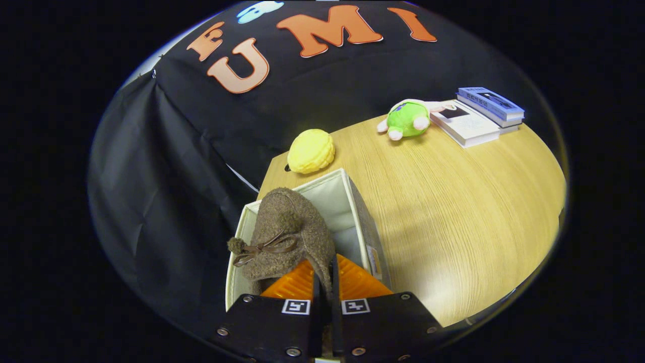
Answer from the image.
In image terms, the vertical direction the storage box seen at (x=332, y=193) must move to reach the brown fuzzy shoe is down.
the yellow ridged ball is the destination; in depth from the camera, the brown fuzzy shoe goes farther
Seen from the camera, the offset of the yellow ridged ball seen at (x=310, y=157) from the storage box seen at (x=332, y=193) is 6 cm to the left, 11 cm up and 22 cm forward.
